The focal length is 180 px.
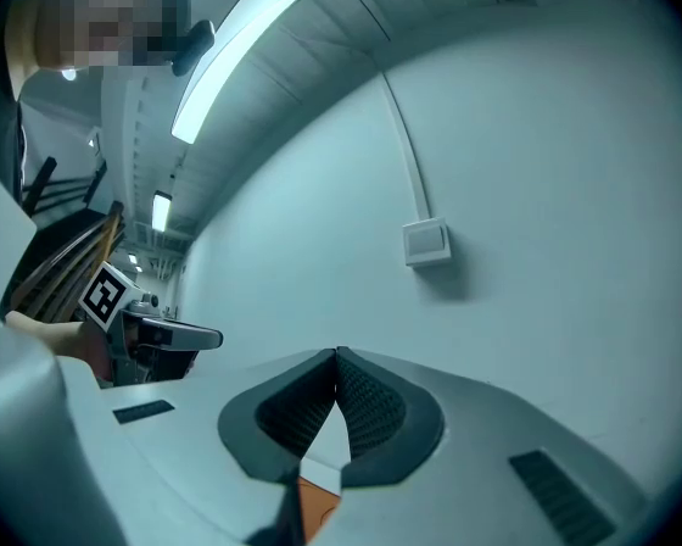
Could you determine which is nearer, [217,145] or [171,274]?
[217,145]

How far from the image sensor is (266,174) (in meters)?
1.006

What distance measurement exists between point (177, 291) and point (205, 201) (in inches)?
85.97

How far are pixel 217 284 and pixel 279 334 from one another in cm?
87.9

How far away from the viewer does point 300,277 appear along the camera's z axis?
602mm

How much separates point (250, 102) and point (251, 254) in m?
1.140

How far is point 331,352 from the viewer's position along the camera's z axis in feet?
0.351

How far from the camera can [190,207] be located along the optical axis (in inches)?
83.96

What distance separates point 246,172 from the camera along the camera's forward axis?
1303 mm

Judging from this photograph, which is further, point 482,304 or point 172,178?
point 172,178

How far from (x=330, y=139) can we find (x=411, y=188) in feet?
1.576

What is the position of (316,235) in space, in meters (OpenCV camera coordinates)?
(-0.082, -0.122, 0.590)

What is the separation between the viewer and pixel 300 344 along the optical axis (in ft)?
1.784

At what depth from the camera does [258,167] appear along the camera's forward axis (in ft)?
3.722

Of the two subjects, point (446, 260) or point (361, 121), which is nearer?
point (446, 260)

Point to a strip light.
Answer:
[239,50]

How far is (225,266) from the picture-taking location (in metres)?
1.115

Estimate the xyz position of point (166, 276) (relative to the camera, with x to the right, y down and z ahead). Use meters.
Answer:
(-4.341, 0.158, 3.531)
